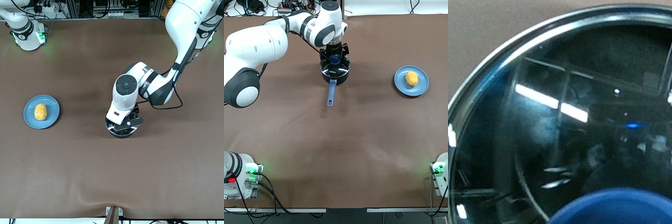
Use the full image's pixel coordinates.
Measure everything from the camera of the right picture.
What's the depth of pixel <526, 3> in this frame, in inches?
10.0
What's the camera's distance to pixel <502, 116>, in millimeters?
194
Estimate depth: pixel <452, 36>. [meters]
0.268
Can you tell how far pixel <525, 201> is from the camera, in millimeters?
206
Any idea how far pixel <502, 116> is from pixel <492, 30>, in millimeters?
86
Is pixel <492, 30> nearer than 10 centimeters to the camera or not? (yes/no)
No
